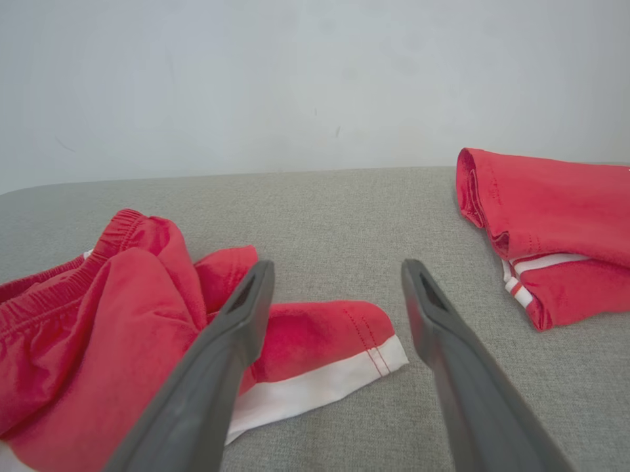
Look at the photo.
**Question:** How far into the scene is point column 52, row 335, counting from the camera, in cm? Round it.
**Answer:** 17 cm

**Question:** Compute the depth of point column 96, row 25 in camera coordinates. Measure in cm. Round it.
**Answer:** 52 cm

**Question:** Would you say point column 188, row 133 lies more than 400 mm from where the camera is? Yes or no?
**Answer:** yes

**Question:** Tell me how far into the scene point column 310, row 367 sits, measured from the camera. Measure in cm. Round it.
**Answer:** 17 cm

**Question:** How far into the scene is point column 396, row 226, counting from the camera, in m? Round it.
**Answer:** 0.28 m

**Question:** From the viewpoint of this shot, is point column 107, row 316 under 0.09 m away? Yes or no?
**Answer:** no

